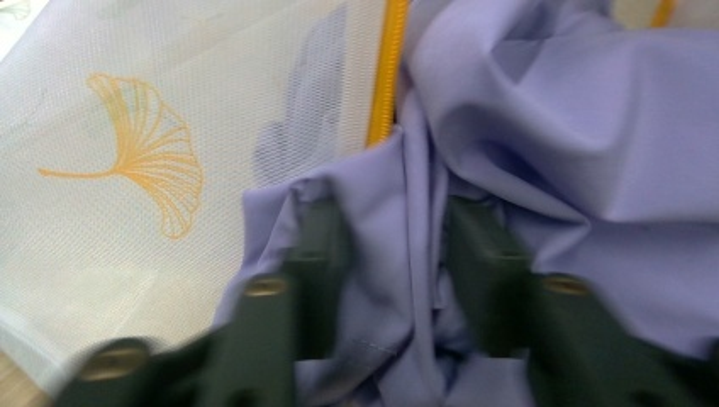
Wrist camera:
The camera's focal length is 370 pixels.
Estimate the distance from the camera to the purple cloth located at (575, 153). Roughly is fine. It's 0.08 m away.
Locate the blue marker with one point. This photo doesn't show any blue marker.
